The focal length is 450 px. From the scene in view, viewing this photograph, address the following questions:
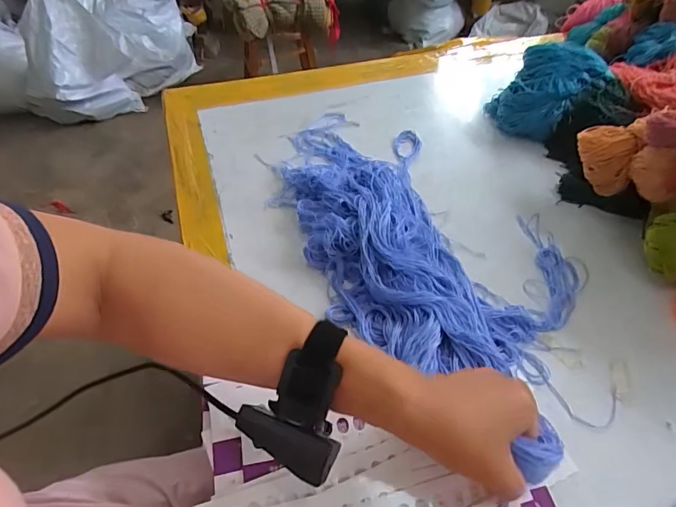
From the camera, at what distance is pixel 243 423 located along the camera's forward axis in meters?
0.311

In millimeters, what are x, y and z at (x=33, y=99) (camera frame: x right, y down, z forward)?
(-1200, -609, 1767)

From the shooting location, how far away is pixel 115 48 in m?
1.620

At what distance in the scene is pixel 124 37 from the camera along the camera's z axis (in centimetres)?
159.3

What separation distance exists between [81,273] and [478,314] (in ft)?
1.072

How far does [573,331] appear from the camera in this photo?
0.432 metres

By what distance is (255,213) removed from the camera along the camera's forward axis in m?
0.547

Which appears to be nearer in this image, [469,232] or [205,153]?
[469,232]

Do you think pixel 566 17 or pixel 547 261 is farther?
pixel 566 17

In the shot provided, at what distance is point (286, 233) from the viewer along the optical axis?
0.514 meters

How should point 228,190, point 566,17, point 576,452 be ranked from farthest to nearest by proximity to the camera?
point 566,17 > point 228,190 > point 576,452

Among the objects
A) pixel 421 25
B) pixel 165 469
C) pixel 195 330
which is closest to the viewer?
pixel 195 330

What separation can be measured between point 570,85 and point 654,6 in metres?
0.307

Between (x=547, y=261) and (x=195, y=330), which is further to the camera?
(x=547, y=261)

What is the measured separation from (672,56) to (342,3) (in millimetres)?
1955

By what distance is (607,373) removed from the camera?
1.335 feet

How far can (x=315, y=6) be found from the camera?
1.662m

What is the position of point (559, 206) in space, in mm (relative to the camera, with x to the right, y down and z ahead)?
(276, -59, 554)

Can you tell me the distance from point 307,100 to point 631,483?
628 mm

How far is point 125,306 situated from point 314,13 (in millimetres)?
1685

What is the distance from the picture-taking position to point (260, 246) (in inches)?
20.39

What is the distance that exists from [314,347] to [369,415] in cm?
6.0

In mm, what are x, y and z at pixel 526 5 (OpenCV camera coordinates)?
(954, -1253, 2222)
